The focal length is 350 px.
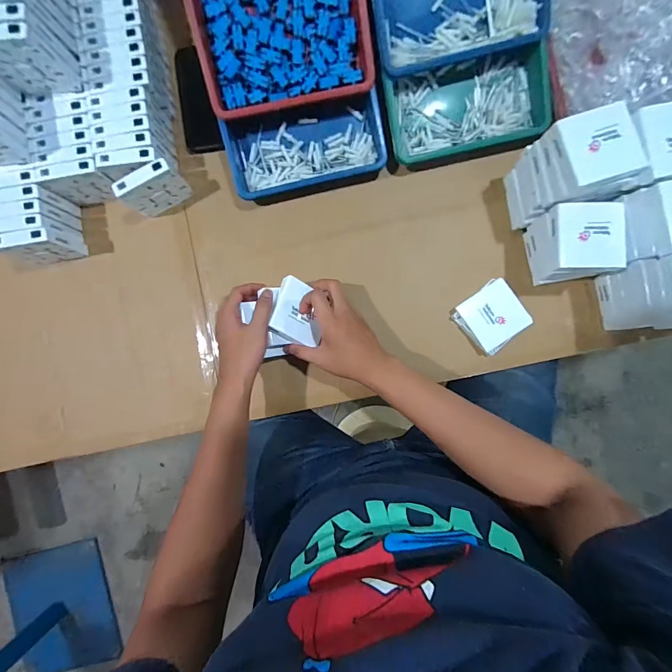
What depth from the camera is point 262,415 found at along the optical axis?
56.8cm

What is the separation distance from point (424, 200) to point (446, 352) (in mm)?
258

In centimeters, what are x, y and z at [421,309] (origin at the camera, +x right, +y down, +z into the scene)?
(15.1, -4.6, 61.7)

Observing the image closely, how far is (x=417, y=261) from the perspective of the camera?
1.994 feet

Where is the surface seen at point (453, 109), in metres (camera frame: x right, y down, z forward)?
(0.183, -0.351, 0.543)

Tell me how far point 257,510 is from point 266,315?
0.31 metres

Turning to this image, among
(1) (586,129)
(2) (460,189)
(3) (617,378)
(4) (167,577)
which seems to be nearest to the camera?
(4) (167,577)

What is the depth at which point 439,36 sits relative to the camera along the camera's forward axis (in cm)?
50.5

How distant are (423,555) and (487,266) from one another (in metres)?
0.45

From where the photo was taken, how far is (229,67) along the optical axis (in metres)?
0.50

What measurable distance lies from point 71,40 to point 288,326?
1.650 feet

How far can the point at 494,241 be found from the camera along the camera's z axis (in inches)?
22.16

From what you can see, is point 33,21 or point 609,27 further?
point 609,27

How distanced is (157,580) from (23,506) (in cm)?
145.2

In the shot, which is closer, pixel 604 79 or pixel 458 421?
pixel 458 421

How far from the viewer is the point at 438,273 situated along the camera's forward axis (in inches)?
23.65

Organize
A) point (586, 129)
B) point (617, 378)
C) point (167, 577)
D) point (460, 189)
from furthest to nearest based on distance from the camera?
1. point (617, 378)
2. point (460, 189)
3. point (586, 129)
4. point (167, 577)

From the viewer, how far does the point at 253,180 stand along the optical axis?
562 mm

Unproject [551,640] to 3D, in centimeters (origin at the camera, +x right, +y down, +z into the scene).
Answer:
(12.0, 17.0, 19.5)

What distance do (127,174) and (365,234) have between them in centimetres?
37.3

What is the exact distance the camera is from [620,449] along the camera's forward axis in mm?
1262

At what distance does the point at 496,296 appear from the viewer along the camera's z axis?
53.5cm
